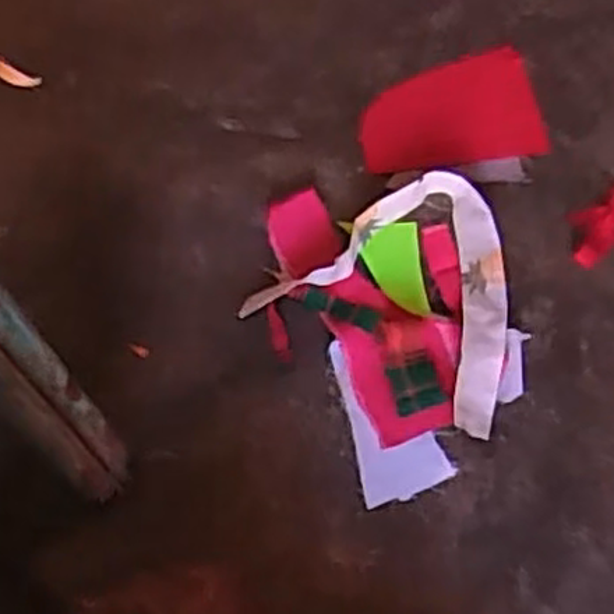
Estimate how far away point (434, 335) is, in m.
0.683
